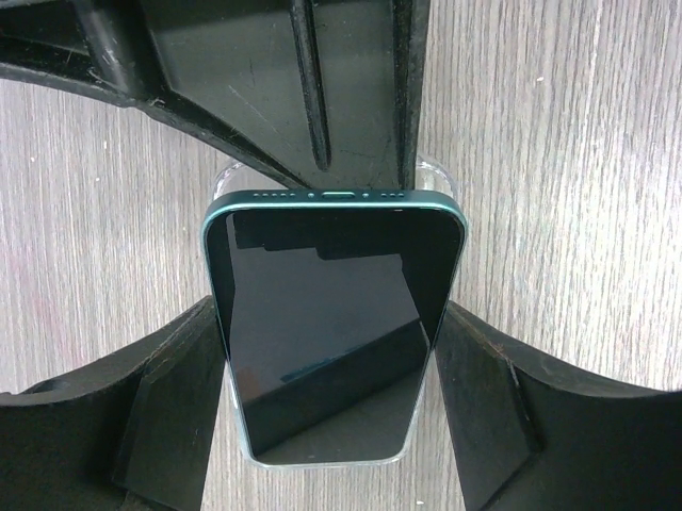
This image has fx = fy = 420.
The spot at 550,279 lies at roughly 0.177 metres from the camera.
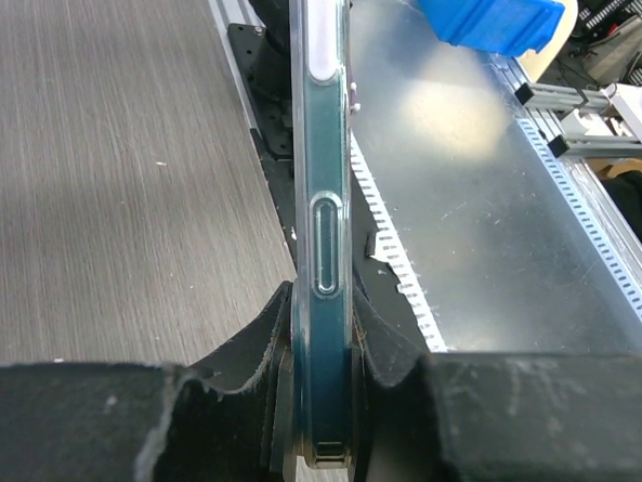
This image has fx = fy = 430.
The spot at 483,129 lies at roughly 0.628 metres from the camera.
